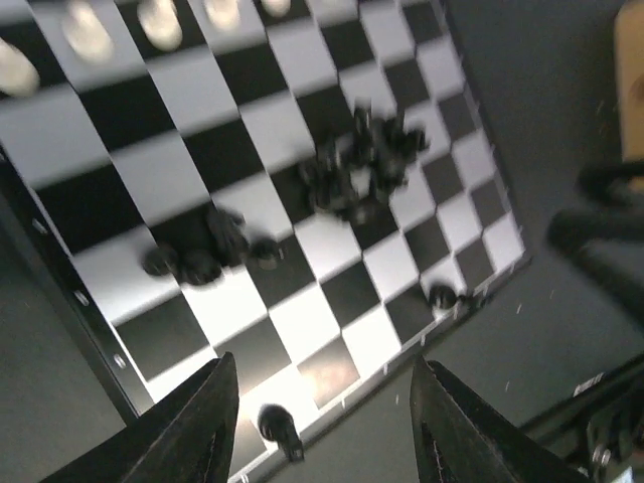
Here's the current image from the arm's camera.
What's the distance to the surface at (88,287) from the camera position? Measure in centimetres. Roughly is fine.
16 cm

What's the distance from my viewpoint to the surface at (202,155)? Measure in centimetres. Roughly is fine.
19 cm

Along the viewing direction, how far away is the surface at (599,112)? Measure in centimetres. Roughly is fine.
37 cm

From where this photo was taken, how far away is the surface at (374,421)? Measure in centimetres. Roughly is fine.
25 cm

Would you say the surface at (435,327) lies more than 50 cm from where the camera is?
nope

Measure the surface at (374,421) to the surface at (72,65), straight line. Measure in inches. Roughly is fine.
10 in

